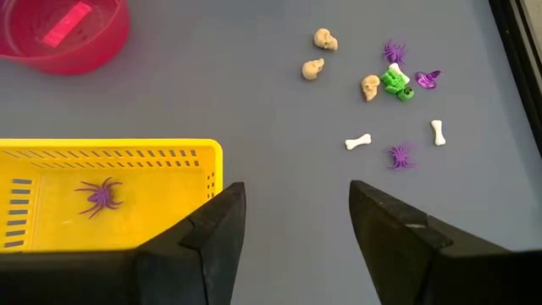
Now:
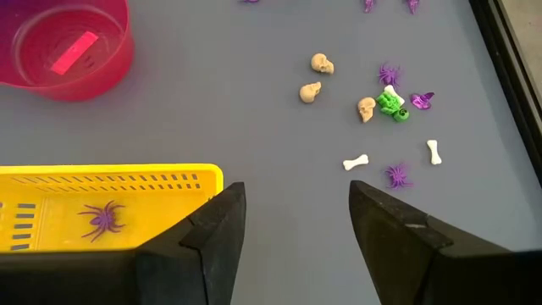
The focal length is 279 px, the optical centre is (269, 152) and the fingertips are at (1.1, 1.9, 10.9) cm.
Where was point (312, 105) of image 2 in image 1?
[315, 82]
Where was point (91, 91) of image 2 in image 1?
[85, 64]
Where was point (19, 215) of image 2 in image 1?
[15, 191]
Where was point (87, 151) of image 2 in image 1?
[83, 127]
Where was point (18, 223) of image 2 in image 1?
[13, 198]
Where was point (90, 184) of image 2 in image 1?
[86, 159]
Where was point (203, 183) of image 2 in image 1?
[202, 160]
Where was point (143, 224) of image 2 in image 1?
[142, 201]
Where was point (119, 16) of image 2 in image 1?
out of view
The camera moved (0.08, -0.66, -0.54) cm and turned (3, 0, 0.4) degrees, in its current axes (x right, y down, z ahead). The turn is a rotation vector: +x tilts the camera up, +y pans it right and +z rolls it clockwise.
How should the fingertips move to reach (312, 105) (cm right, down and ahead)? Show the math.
In image 1: (315, 82)
Lens distortion: small
Corrected for the turn = (315, 82) rotated by (-3, 0, -0.4) degrees = (314, 97)
Parallax in y = 97 - 105 = -8 px, too small to triangulate
Estimated depth ≈ 27.3 cm
Right of the camera = (x - centre x) × depth / focal length = (312 - 269) × 27.3 / 279 = 4.2 cm
Down from the camera = (y - centre y) × depth / focal length = (105 - 152) × 27.3 / 279 = -4.6 cm
Offset = (right, down, depth) - fingertips = (4.2, -4.6, 27.3) - (1.1, 1.9, 10.9) = (3.1, -6.5, 16.4) cm
Between the fingers? no
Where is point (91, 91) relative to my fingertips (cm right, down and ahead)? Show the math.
In image 1: (85, 64)
Lens distortion: small
Corrected for the turn = (85, 64) rotated by (-3, 0, -0.4) degrees = (87, 81)
Parallax in y = 81 - 91 = -10 px
Pixels from centre = 81 - 152 = -71 px
Depth = (focal length × move down - pixels from centre × move ahead) / parallax = (279 × (-0.66) - (-71) × (-0.54)) / (-10) = (-184.14 - 38.34) / (-10) = -222.48 / (-10) = 22.2 cm
Right of the camera ≈ -14.4 cm
Down from the camera ≈ -4.8 cm
Offset = (right, down, depth) - fingertips = (-14.4, -4.8, 22.2) - (1.1, 1.9, 10.9) = (-15.5, -6.7, 11.3) cm
Between the fingers? no
